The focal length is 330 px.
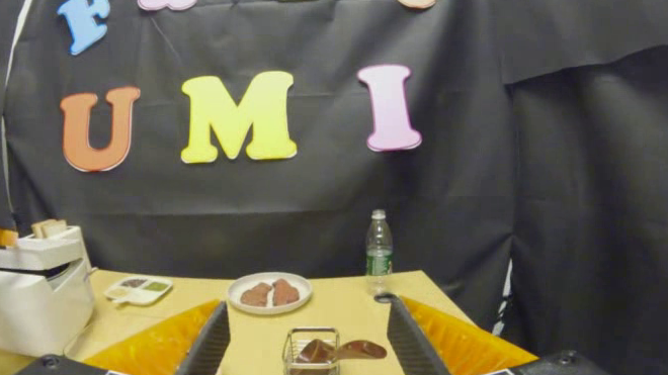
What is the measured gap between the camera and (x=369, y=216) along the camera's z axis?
0.970 meters

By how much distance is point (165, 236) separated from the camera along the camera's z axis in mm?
910

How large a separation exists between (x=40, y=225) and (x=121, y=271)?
1.183 ft

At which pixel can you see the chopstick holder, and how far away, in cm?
(310,368), 36.5 cm

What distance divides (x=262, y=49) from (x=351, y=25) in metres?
0.305

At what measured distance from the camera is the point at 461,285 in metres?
1.044

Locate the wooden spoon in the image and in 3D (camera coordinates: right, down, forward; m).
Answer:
(353, 351), at (0.025, 0.200, 0.311)

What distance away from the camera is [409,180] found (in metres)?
0.986

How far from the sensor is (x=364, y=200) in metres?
0.967

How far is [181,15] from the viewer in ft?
2.868

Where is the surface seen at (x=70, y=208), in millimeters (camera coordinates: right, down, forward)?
(-887, 92, 840)

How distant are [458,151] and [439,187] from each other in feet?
0.480

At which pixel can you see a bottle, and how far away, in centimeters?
(379, 245), 73.3 centimeters

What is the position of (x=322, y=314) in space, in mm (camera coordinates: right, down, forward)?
(-20, 312, 658)

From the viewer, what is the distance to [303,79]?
94.6 cm

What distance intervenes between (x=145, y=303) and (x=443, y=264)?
890 millimetres

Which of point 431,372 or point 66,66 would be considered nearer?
point 431,372

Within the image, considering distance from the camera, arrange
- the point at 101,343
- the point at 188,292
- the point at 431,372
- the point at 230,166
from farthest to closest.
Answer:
the point at 230,166 > the point at 188,292 > the point at 101,343 > the point at 431,372

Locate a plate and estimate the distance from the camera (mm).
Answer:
(269,293), 733 mm

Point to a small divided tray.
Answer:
(139, 289)

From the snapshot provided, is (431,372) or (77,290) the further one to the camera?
(77,290)

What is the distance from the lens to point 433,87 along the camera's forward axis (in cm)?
96.5
